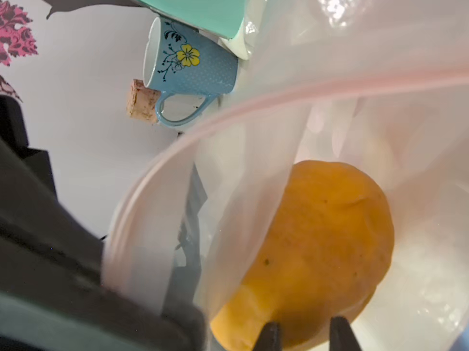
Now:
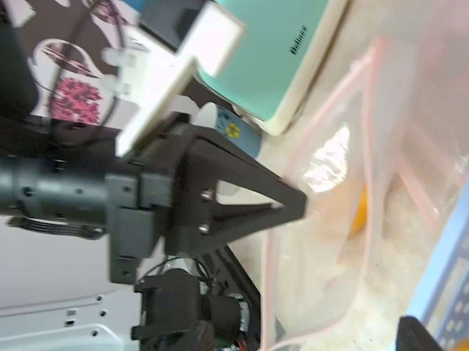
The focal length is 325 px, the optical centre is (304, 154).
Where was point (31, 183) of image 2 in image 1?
out of view
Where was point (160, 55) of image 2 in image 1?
out of view
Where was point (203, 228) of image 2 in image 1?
moved
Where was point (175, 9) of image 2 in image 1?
moved
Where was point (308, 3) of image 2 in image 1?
out of view
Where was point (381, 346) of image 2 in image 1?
out of view
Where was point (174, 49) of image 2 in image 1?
out of view
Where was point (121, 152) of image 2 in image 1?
out of view
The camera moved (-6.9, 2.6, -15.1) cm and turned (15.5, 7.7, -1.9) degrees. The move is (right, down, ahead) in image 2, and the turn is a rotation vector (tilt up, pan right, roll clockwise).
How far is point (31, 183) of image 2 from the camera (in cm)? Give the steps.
Match in image 1: out of view, so can't triangulate
Estimated depth ≈ 17.4 cm
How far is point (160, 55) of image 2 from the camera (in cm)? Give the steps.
Match in image 1: out of view, so can't triangulate
Estimated depth ≈ 16.2 cm
